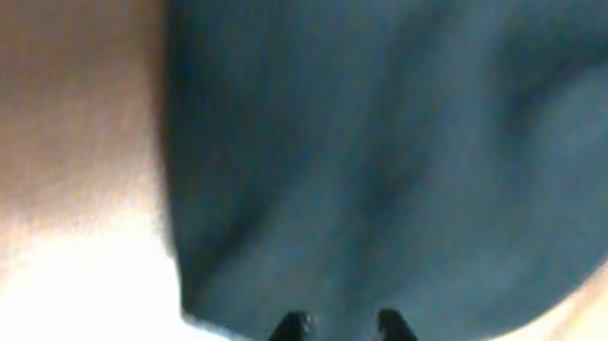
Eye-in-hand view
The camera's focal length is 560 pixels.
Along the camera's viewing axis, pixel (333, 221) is 7.2 in out.
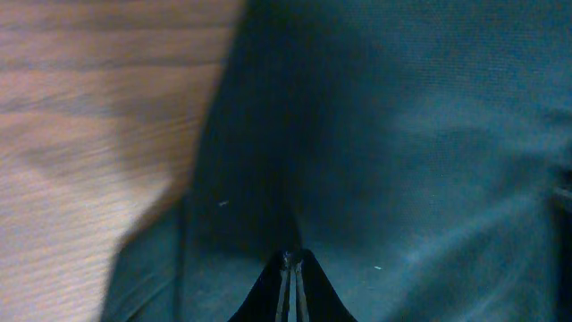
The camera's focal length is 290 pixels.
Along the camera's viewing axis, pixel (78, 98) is 4.5 in out.
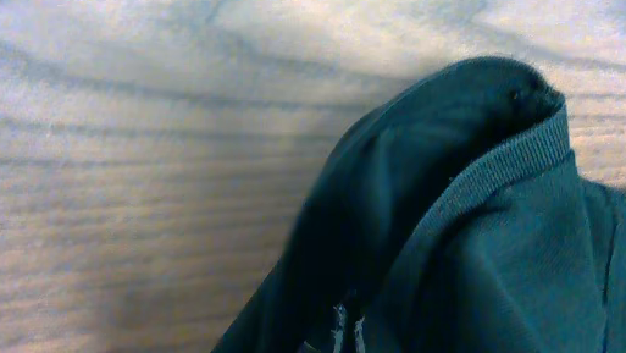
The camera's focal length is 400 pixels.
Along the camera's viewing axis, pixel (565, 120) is 5.0 in out.
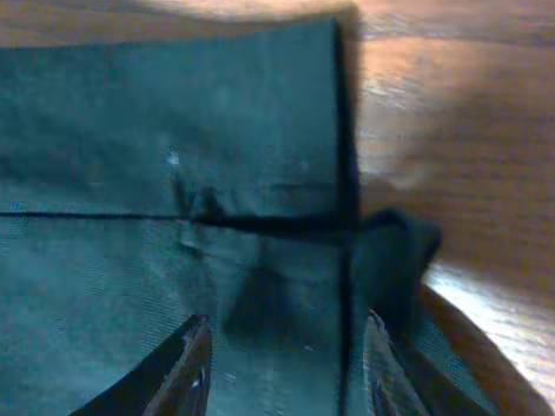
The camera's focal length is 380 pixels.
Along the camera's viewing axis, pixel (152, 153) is 5.4 in out.
